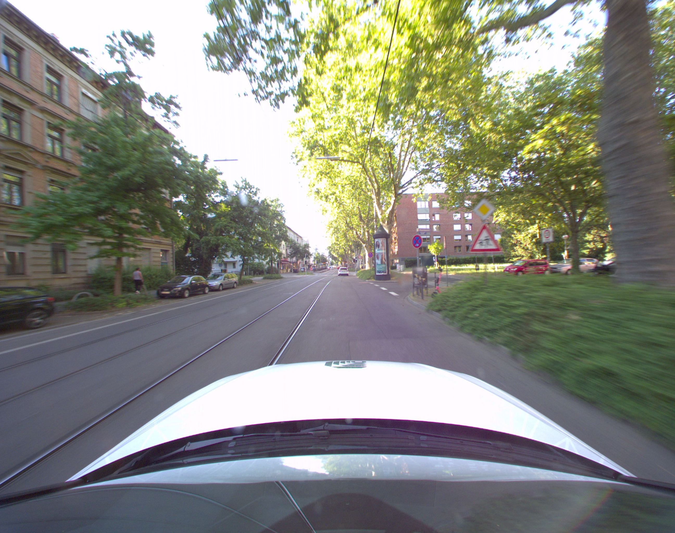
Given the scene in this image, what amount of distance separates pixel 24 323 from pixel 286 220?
36.0 meters

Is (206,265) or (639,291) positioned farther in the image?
(206,265)

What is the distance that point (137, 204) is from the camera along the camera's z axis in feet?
38.6

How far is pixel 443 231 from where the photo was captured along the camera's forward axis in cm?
6904

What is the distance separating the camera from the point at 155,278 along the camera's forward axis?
2061 cm

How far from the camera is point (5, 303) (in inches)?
297

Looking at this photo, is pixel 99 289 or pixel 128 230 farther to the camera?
pixel 99 289

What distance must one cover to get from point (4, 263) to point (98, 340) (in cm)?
1307

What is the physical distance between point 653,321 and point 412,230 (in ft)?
227

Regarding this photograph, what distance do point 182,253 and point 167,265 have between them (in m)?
4.44

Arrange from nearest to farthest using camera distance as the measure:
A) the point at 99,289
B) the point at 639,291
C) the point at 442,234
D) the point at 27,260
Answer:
the point at 639,291
the point at 27,260
the point at 99,289
the point at 442,234

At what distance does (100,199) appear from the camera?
11.3m

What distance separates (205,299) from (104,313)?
445cm

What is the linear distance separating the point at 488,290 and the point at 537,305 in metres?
1.67

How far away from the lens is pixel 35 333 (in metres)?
7.42

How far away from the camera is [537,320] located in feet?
13.2

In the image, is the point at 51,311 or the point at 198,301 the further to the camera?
the point at 198,301

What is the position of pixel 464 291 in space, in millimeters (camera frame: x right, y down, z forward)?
(3039, 659, 6253)

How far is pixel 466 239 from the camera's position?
6961 cm

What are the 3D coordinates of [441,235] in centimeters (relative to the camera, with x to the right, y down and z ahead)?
(2716, -803, 6904)

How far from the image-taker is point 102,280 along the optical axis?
16.4m

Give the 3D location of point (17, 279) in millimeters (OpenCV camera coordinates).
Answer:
(-16788, 748, 13073)

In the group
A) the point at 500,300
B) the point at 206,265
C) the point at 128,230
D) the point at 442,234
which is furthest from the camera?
the point at 442,234
